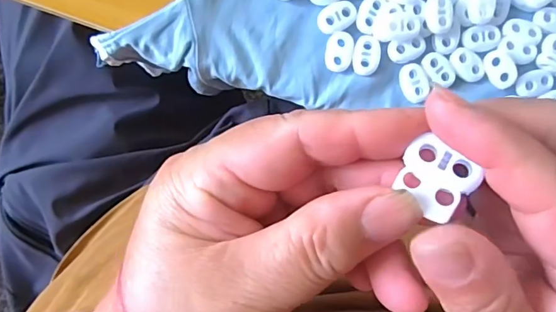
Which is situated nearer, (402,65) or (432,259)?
(432,259)

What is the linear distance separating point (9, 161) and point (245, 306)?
272mm

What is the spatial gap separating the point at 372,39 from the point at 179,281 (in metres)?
0.183

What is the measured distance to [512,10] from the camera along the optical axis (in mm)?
269

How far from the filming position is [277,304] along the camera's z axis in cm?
12.6

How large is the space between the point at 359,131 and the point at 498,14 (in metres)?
0.187

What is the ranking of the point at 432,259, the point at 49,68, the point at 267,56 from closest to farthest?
1. the point at 432,259
2. the point at 267,56
3. the point at 49,68

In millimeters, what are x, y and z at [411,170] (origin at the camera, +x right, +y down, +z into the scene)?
(39, 4, 132)

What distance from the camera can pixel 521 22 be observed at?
0.870ft

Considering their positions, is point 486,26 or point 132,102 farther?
point 132,102

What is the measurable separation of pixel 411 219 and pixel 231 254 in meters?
0.053

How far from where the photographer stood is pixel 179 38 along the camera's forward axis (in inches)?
9.73

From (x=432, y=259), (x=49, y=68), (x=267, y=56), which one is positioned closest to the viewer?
(x=432, y=259)

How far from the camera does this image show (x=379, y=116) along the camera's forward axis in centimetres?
12.9

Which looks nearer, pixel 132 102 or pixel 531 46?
pixel 531 46

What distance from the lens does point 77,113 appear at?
31.3cm

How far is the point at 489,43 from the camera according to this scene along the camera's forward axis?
0.264 meters

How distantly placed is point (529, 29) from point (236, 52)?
171 mm

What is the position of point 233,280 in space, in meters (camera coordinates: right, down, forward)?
(-0.013, 0.036, 0.127)

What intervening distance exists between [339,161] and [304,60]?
135 millimetres

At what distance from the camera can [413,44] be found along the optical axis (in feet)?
0.849

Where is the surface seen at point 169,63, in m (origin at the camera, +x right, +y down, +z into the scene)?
(-0.061, -0.052, 0.255)

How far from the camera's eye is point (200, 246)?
0.130 m
